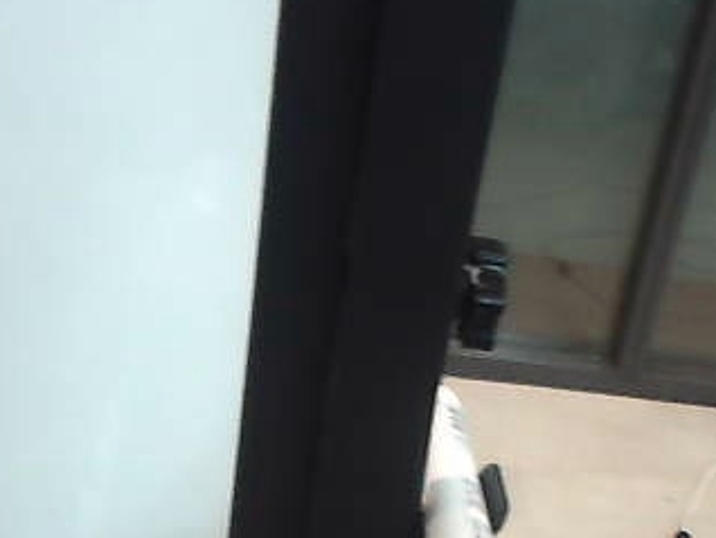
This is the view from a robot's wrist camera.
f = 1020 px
Looking through the camera, point (302, 444) is about 20.2 centimetres away.
Looking at point (244, 417) and point (557, 10), the one further back is point (557, 10).
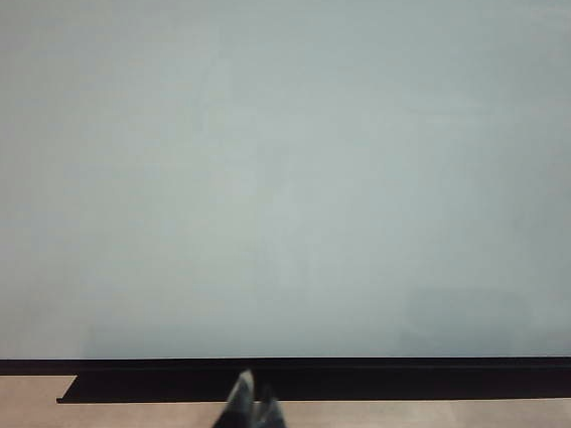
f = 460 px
Looking through the camera, point (565, 343) is about 60.2 centimetres away.
Looking at point (243, 331) and point (350, 427), the one further back is point (243, 331).
